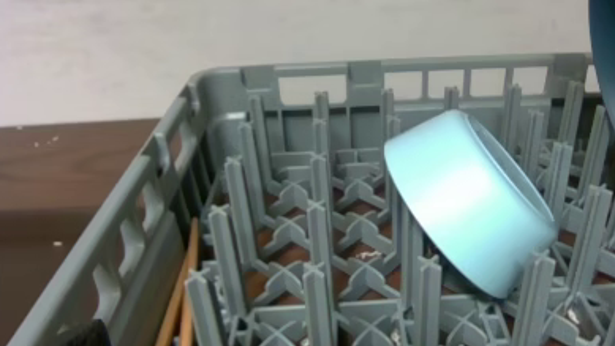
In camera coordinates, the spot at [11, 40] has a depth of 59.4 cm.
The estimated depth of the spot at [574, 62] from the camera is 44.2 cm.
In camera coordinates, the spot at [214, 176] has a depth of 46.2 cm.
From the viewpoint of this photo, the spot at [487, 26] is 56.4 cm away.
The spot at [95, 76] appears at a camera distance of 61.0 cm.
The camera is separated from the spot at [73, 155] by 56.5 cm.
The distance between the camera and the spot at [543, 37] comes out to 56.7 cm.
